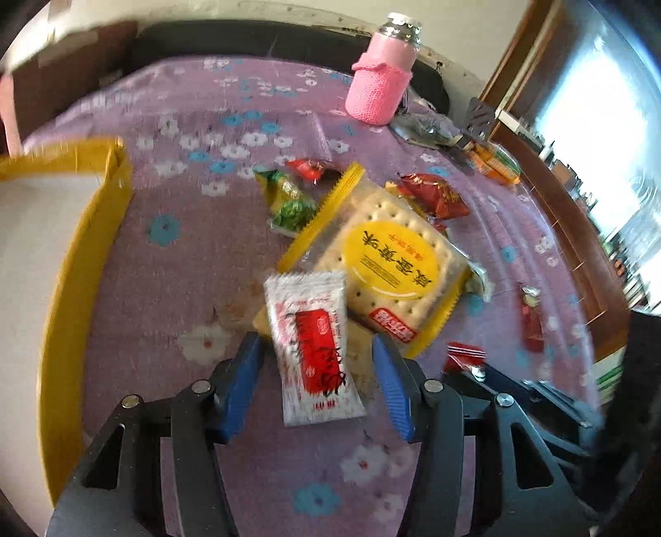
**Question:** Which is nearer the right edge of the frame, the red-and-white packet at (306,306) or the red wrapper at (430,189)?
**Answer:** the red wrapper

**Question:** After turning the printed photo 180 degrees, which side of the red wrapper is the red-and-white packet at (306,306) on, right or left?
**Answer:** right

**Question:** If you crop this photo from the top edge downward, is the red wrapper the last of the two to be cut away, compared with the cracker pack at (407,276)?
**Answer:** no

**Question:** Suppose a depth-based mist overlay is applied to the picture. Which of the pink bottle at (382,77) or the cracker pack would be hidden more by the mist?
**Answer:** the pink bottle

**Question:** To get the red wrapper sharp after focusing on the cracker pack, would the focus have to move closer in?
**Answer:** no

